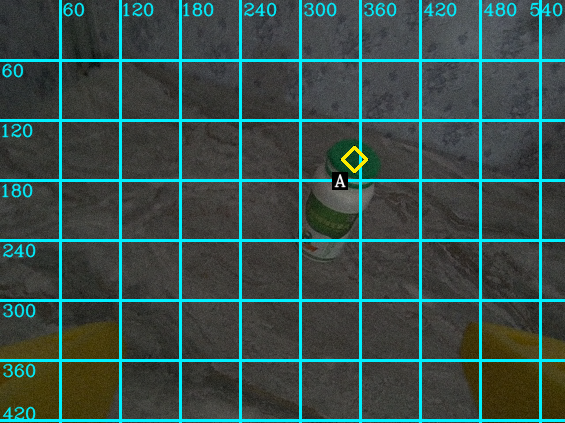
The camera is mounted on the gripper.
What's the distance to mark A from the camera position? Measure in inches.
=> 10.1 inches
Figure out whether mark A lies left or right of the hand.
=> Right
